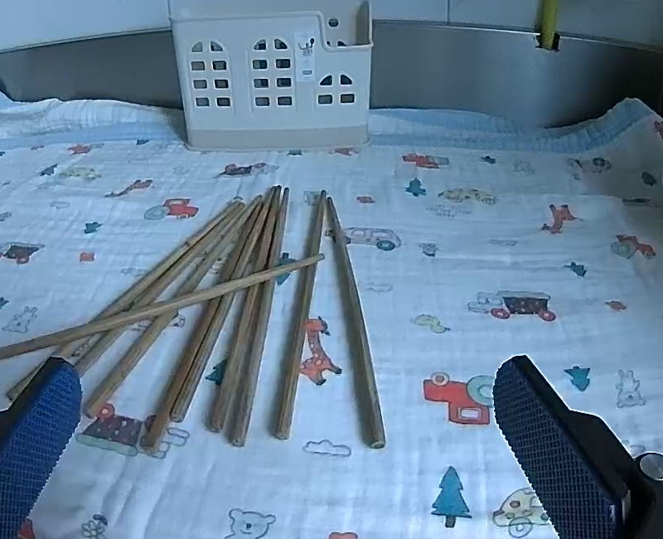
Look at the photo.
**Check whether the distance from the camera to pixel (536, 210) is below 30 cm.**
Nope

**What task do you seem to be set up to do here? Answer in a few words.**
Putting chopsticks into a holder

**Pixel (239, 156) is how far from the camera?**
49.4 cm

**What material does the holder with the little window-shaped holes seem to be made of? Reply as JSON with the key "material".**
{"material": "plastic"}

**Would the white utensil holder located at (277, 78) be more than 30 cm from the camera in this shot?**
Yep

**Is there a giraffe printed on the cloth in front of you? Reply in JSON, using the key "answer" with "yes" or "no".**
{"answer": "yes"}

